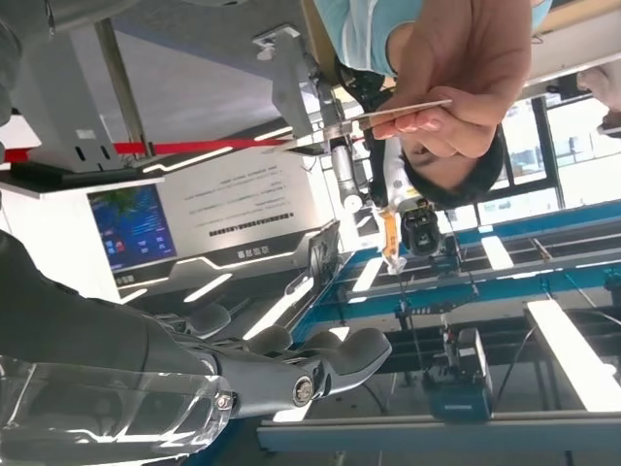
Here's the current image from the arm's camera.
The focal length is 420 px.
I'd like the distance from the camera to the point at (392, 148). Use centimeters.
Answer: Approx. 187.1cm
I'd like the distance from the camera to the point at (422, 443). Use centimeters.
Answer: Approx. 208.5cm
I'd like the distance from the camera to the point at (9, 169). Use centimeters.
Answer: Approx. 122.3cm
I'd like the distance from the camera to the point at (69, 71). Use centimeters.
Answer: Approx. 129.4cm
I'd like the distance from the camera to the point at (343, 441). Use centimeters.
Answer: Approx. 228.6cm
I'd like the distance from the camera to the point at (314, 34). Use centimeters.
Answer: Approx. 237.9cm
